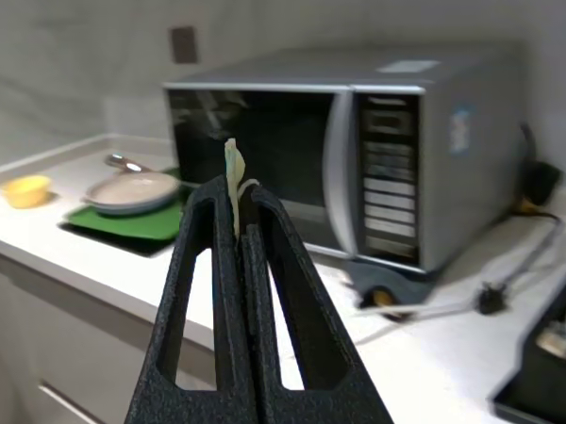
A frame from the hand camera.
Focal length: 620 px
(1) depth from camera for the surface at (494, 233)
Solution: Approximately 103.3 cm
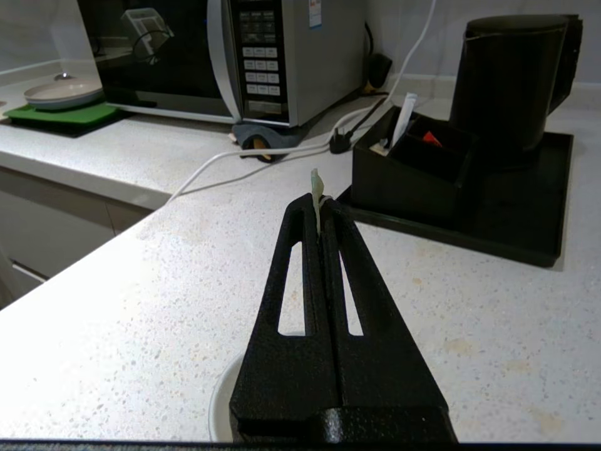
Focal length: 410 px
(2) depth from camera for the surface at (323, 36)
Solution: Approximately 72.3 cm
